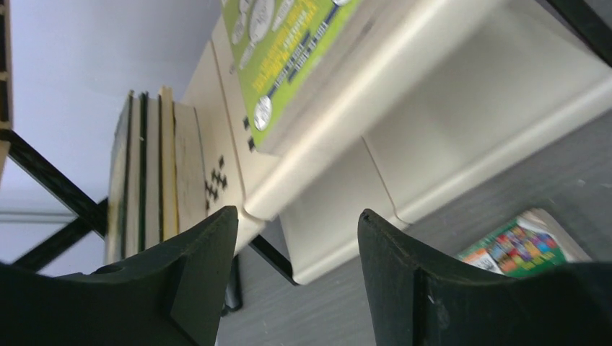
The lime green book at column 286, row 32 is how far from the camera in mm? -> 189 millimeters
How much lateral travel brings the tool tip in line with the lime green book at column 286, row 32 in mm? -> Left 6 millimeters
